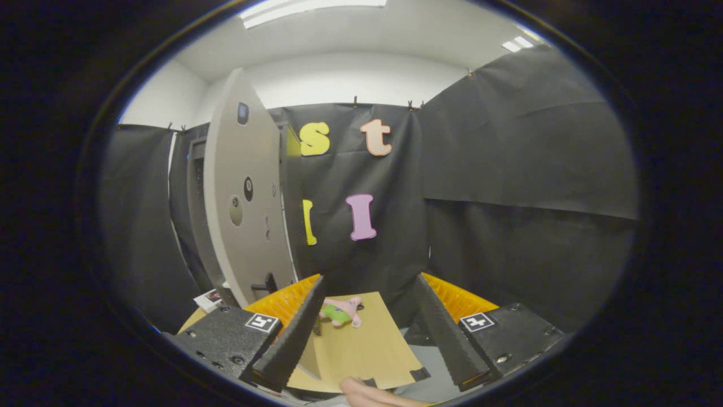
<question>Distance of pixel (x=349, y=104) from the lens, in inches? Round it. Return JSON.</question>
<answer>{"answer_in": 39}</answer>
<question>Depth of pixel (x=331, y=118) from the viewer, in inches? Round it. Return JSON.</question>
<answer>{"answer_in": 39}</answer>
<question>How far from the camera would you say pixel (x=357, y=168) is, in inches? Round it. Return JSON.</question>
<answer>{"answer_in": 41}</answer>
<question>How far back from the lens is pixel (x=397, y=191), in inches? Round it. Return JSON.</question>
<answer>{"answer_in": 44}</answer>
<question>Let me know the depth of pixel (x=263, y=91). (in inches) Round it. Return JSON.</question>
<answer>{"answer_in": 38}</answer>
